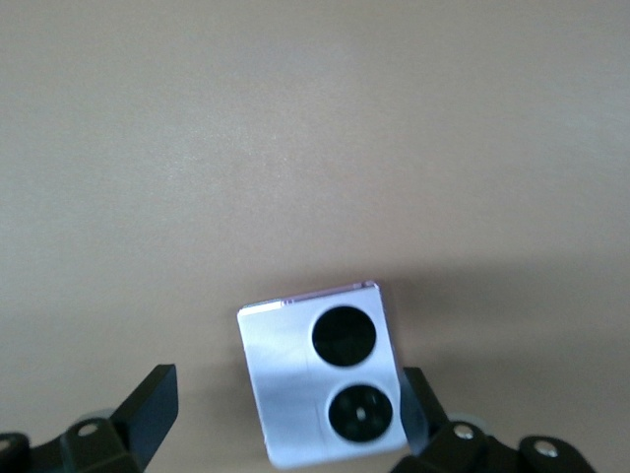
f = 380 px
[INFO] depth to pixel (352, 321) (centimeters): 18.6
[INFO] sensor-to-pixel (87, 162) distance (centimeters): 21.4
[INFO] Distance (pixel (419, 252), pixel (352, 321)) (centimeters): 5.4
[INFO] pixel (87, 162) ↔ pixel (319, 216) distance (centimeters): 13.5
